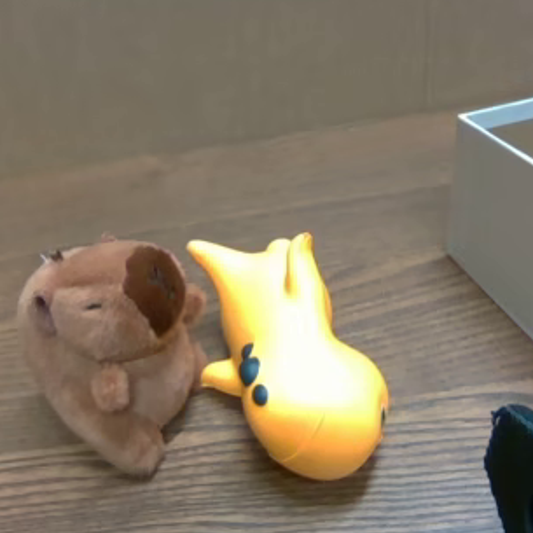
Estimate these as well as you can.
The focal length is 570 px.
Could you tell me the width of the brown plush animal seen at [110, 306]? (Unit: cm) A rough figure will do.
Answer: About 10 centimetres
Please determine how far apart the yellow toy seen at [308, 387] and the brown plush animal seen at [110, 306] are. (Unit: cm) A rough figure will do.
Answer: About 9 centimetres
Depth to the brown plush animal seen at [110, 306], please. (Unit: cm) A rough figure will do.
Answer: About 25 centimetres
